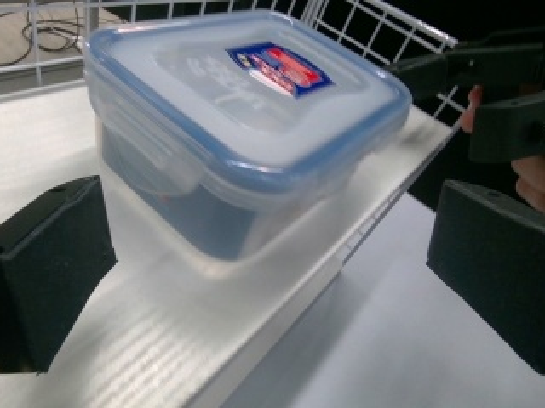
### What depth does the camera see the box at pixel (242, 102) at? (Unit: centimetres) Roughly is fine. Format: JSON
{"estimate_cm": 13}

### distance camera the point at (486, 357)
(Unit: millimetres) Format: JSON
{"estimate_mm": 418}

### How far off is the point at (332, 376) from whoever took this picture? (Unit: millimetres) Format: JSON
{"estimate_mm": 340}

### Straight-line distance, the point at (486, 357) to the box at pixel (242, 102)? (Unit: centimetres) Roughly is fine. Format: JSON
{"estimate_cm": 43}

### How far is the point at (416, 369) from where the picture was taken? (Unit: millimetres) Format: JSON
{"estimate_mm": 376}

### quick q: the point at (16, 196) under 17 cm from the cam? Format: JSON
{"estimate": true}

